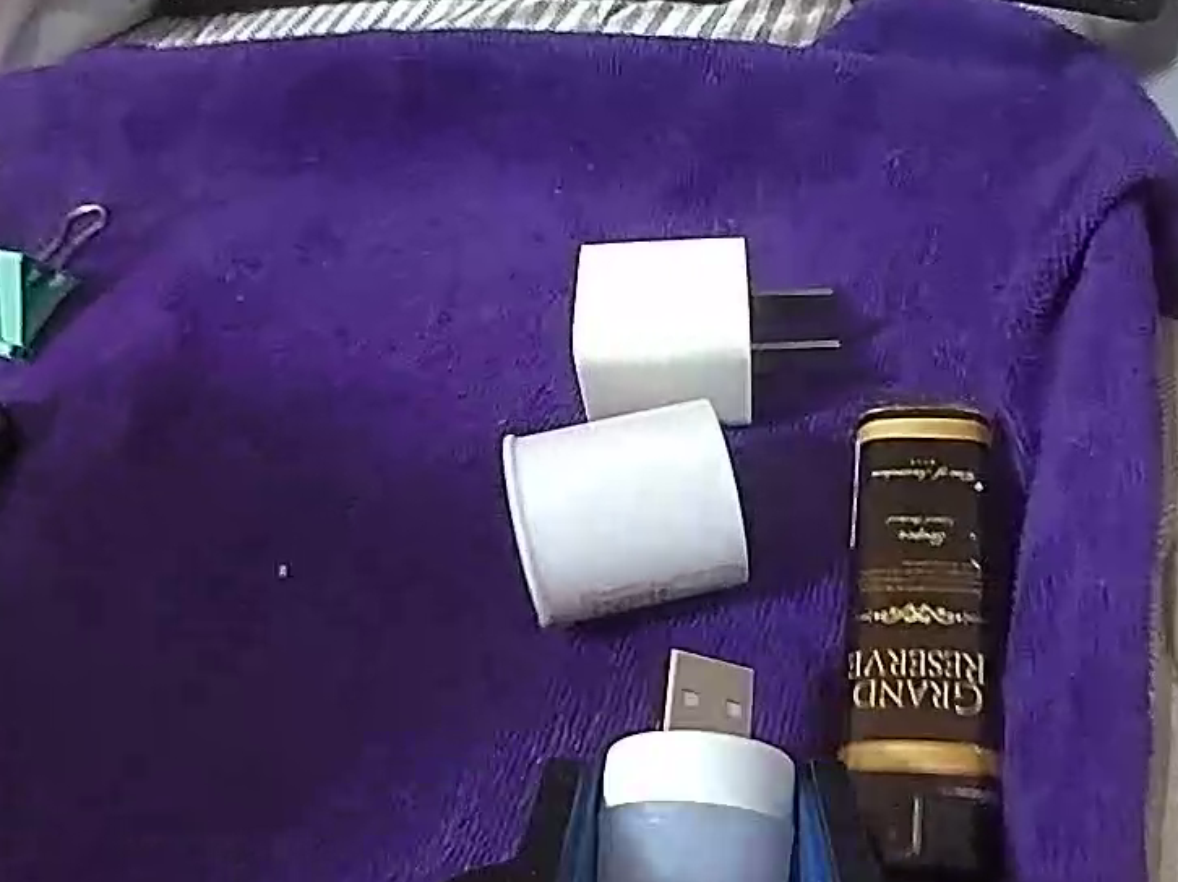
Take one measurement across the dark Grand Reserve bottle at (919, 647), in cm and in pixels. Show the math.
Actual size ~ 2.2 cm
Edges: (845, 645), (997, 651)
Size in the image = sqrt((997 - 845)**2 + (651 - 645)**2) = 152 px
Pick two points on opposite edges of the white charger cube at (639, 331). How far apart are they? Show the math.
Actual size ~ 2.9 cm
Edges: (571, 331), (752, 331)
Size in the image = 752 - 571 = 181 px
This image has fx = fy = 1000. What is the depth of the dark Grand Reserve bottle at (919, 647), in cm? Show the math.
Depth = focal length * actual size / size in the image = 1000 * 2.2 / 152 = 14.5 cm
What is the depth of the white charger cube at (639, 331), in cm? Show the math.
Depth = focal length * actual size / size in the image = 1000 * 2.9 / 181 = 16.0 cm
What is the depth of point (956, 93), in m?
0.173
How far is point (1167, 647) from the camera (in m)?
0.152
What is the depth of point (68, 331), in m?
0.205
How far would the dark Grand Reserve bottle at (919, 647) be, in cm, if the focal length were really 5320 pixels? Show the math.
Depth = focal length * actual size / size in the image = 5320 * 2.2 / 152 = 77.0 cm
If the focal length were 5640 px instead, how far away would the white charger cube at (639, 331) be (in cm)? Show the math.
Depth = focal length * actual size / size in the image = 5640 * 2.9 / 181 = 90.4 cm
